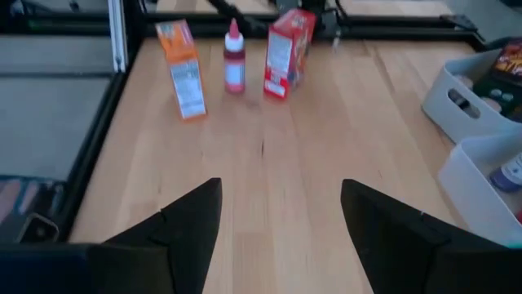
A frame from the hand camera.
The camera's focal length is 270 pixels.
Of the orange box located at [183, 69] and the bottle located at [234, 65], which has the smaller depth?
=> the orange box
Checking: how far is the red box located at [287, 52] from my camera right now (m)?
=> approximately 0.38m
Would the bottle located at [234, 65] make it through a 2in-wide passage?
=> yes
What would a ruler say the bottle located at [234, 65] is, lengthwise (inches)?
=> approximately 5in
